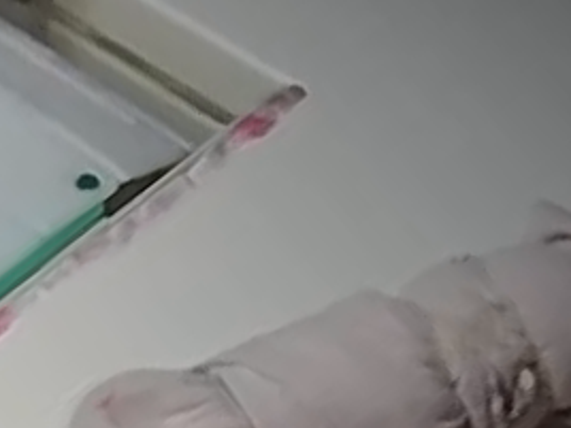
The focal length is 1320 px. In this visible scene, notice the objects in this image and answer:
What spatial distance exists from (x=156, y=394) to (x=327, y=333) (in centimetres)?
5.2

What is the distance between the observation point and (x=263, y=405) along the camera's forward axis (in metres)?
0.360

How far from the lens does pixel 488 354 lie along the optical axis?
0.391 m

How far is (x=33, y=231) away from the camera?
1.450ft

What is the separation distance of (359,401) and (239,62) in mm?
207

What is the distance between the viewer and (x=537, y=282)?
1.362ft

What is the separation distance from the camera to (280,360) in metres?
0.371

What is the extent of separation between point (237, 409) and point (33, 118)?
16.9 cm

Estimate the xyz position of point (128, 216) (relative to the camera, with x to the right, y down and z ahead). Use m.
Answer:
(-0.056, 0.001, 0.469)

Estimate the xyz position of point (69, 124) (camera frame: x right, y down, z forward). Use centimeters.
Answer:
(-8.0, -3.3, 48.4)

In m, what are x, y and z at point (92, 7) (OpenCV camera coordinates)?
(-0.084, -0.090, 0.569)

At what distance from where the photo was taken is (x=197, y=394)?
1.193ft

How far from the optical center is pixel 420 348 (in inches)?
15.06

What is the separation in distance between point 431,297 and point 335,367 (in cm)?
4.7

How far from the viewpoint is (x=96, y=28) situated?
0.559m

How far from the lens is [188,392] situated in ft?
1.195
